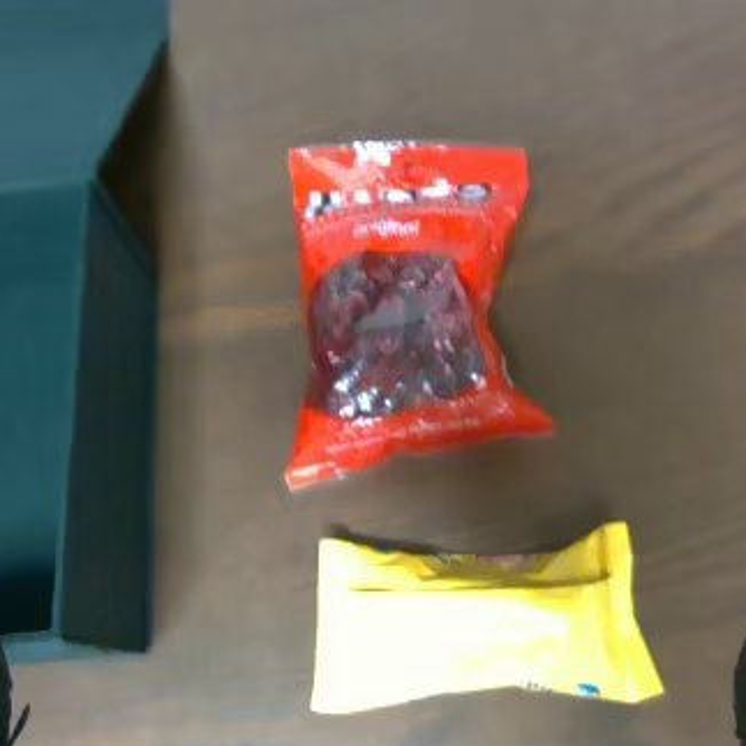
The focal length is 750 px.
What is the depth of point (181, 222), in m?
0.385
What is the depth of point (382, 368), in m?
0.314
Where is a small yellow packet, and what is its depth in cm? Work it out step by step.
Location: (437, 622)
Edges: (319, 623), (633, 612)
Apparent size = sqrt((633 - 319)**2 + (623 - 612)**2) = 314 px
True size ~ 12.0 cm
Distance = focal length * true size / apparent size = 750 * 12.0 / 314 = 28.7 cm
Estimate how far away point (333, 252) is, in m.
0.338
